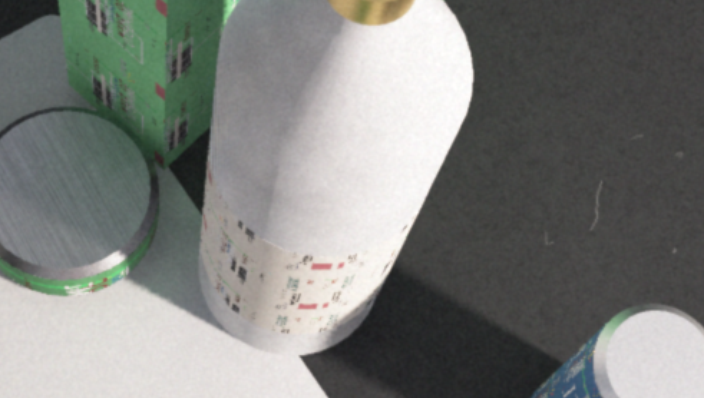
Question: Estimate depth: the bottle located at column 326, row 135.
(A) 49.5 centimetres
(B) 32.1 centimetres
(C) 20.8 centimetres
Answer: (A) 49.5 centimetres

Question: What's the distance to the can located at column 66, row 201 from the camera position?
(A) 70.2 centimetres
(B) 32.7 centimetres
(C) 15.3 centimetres
Answer: (A) 70.2 centimetres

Question: Which is at less depth: point column 598, row 33 or point column 627, row 338?
(A) point column 627, row 338
(B) point column 598, row 33
Answer: (A) point column 627, row 338

Question: How far off is point column 598, row 33 from the can located at column 66, row 201?
(A) 29.4 centimetres
(B) 18.5 centimetres
Answer: (A) 29.4 centimetres

